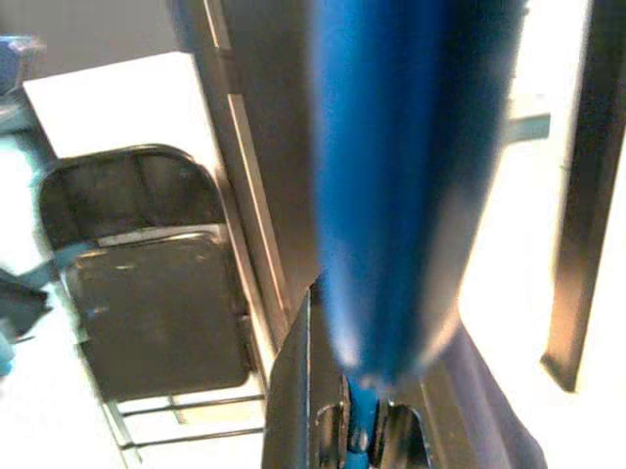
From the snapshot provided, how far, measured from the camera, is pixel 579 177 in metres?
0.884

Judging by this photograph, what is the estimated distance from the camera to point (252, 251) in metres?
0.923

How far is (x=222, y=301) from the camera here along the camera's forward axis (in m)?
0.851

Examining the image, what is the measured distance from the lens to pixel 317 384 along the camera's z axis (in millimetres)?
72

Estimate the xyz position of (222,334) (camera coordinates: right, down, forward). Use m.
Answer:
(-0.199, 0.231, 0.865)

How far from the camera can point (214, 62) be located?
0.811 metres

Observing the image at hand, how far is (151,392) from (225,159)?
0.554m

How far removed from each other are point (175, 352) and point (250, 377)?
0.584ft

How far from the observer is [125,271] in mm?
848

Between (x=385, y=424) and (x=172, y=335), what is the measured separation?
888 mm

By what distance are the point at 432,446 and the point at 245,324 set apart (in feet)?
2.857

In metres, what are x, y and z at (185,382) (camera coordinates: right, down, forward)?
(-0.288, 0.345, 0.887)

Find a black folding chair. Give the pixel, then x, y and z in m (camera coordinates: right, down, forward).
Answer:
[147,283], at (-0.358, 0.118, 0.851)

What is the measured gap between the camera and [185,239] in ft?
2.754

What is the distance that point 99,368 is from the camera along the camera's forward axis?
0.901 meters
